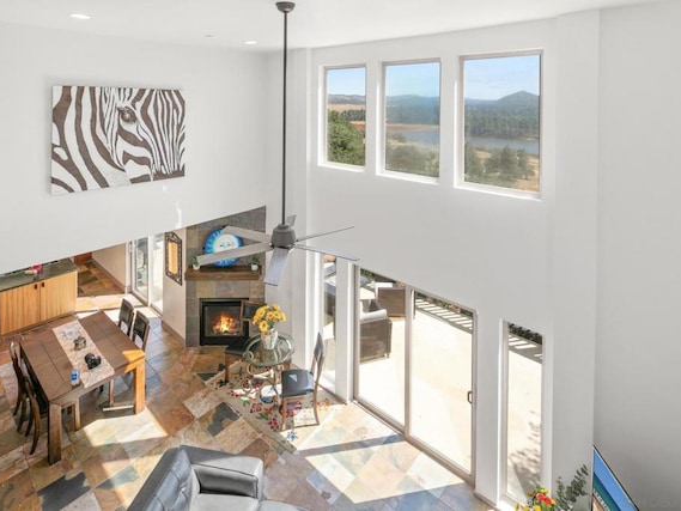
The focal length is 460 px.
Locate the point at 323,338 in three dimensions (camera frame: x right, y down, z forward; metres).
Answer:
(-0.25, 1.25, 6.90)

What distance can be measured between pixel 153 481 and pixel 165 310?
5.07m

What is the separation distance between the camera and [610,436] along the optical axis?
369 cm

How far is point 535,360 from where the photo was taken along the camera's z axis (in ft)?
14.6

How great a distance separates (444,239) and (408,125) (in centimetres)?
146

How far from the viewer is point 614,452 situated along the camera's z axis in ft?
12.1

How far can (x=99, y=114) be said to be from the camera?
484 centimetres

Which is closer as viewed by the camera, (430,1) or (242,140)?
(430,1)

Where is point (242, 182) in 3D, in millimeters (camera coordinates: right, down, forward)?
(-1444, -1073, 6702)

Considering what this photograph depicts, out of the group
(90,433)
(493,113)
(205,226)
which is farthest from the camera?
(205,226)

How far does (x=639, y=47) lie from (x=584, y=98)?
46 centimetres

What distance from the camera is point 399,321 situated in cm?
595

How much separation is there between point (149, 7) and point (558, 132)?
339 cm

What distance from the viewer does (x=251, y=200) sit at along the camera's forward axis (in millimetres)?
6926

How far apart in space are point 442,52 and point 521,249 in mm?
2202

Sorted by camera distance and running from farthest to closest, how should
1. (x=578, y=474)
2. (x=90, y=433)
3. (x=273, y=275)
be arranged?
(x=90, y=433) → (x=578, y=474) → (x=273, y=275)

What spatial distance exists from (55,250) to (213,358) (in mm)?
3643

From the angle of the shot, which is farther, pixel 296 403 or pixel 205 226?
pixel 205 226

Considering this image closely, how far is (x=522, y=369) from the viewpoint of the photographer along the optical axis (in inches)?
181

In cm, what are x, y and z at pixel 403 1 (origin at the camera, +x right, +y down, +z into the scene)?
(46, -186, 335)

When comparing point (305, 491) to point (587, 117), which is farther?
point (305, 491)

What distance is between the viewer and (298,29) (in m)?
4.47

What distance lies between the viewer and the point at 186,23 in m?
4.12
